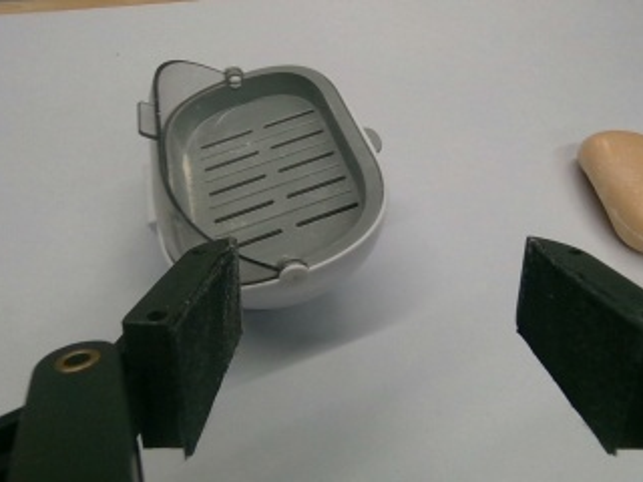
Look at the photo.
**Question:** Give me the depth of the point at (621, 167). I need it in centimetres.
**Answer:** Depth: 23.3 cm.

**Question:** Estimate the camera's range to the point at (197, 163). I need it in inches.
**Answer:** About 8.1 in.

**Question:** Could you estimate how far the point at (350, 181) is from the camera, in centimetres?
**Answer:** That's 17.9 cm.

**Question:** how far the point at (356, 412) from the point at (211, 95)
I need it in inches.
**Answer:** About 6.4 in.

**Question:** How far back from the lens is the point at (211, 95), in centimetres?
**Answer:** Depth: 21.8 cm.

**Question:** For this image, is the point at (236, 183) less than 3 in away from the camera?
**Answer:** No

